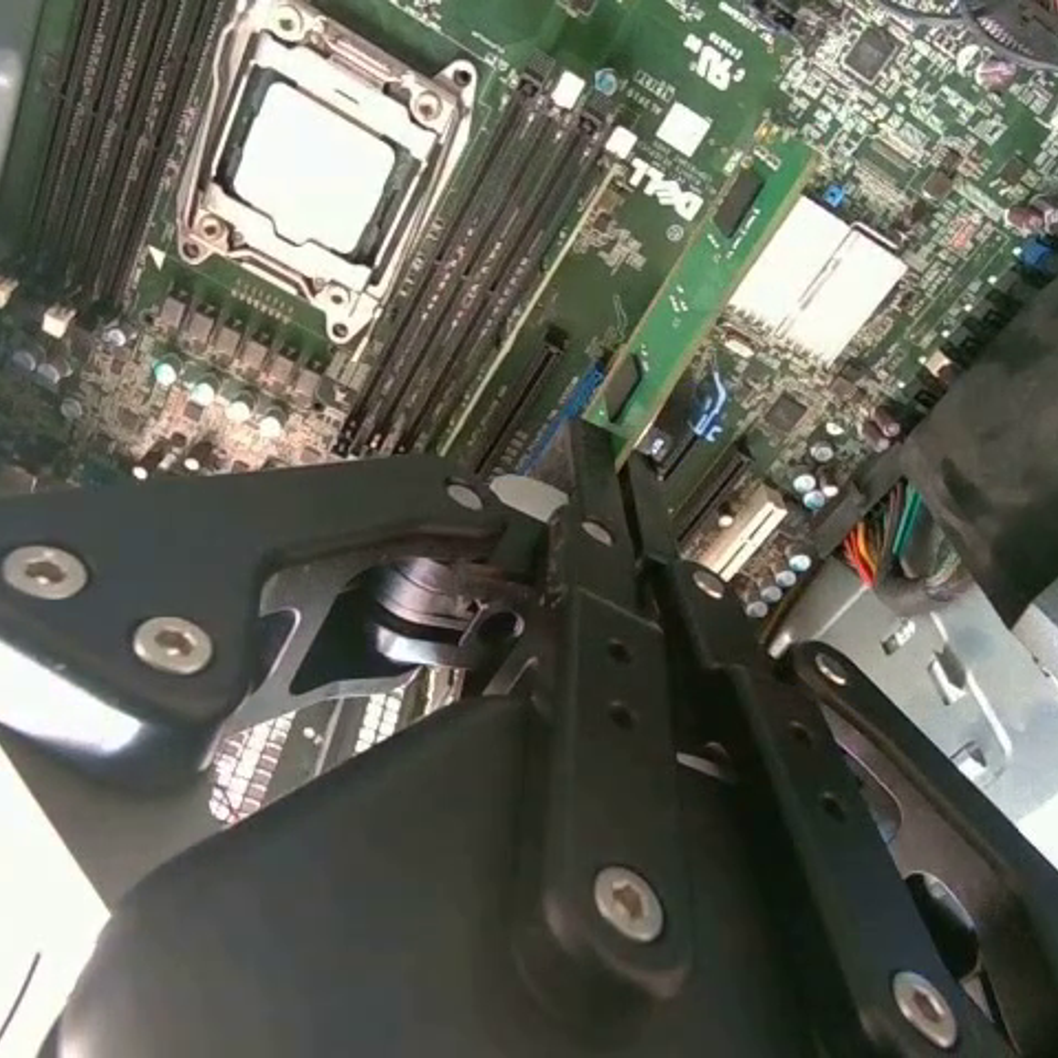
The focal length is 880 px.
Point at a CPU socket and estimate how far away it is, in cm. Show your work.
Location: (329, 148)
Edge pixels: (202, 130), (432, 213)
Size in pixels = √((432 - 202)² + (213 - 130)²) = 245 px
True size ≈ 7.6 cm
Depth = focal length · true size / size in pixels = 880 · 7.6 / 245 = 27.3 cm
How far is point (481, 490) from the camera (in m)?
0.12
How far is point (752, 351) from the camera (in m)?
0.31
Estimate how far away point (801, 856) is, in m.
0.08
